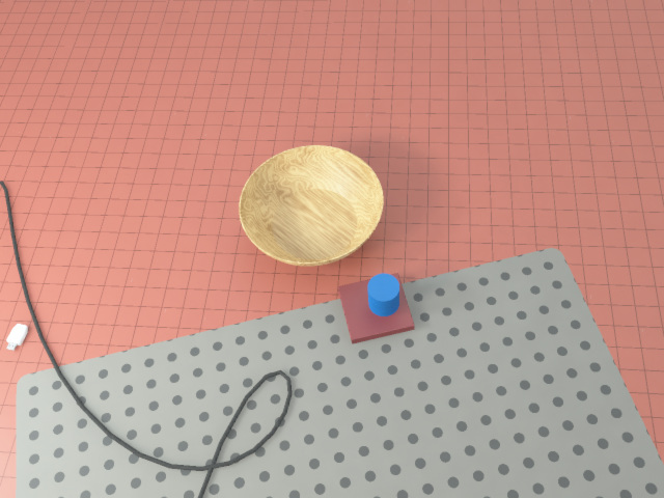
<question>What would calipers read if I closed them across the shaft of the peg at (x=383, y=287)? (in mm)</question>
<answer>29</answer>
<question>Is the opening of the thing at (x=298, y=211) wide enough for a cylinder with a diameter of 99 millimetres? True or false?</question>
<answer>True.</answer>
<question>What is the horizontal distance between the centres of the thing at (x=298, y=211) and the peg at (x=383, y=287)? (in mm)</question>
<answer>120</answer>
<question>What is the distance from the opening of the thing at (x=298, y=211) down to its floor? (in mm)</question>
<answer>38</answer>
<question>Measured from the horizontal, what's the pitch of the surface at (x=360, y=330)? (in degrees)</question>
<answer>0</answer>
